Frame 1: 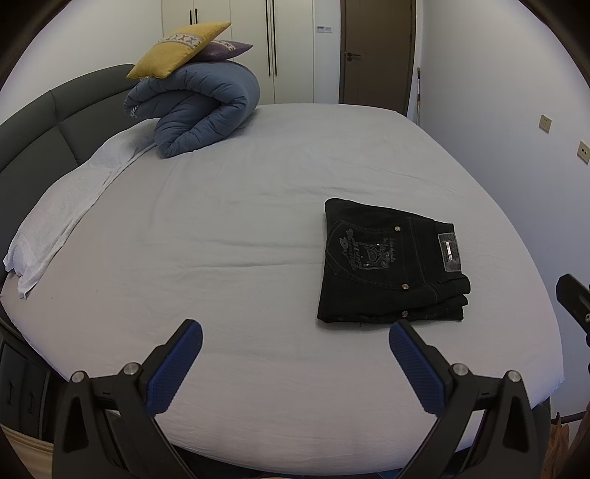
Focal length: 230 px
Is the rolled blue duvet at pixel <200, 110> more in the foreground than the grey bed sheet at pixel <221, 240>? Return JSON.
{"estimate": false}

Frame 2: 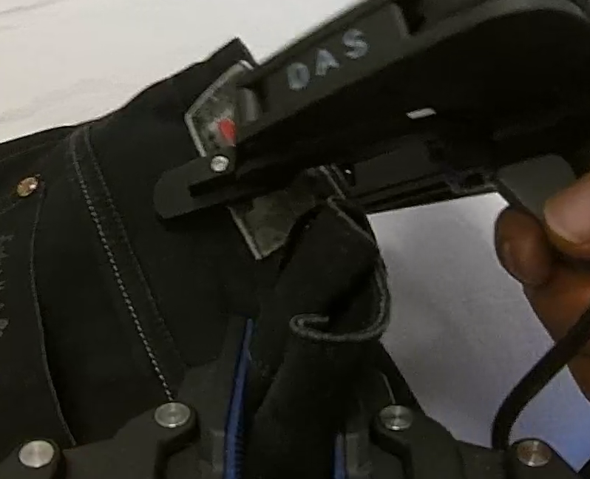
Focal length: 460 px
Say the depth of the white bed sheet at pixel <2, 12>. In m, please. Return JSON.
{"estimate_m": 0.34}

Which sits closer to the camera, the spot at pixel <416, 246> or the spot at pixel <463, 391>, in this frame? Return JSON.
{"estimate": "spot at pixel <463, 391>"}

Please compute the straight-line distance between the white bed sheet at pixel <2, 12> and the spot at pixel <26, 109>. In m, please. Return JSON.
{"estimate_m": 0.19}

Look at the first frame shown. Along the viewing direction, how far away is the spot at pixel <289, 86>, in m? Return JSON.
{"estimate_m": 2.03}

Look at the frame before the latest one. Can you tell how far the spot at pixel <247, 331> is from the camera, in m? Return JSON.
{"estimate_m": 0.33}

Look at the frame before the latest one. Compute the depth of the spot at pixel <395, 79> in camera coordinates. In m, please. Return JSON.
{"estimate_m": 1.93}

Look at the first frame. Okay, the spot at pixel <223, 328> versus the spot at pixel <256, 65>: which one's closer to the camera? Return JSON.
{"estimate": "spot at pixel <223, 328>"}

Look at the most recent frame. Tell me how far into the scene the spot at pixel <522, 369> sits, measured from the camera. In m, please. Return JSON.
{"estimate_m": 0.18}

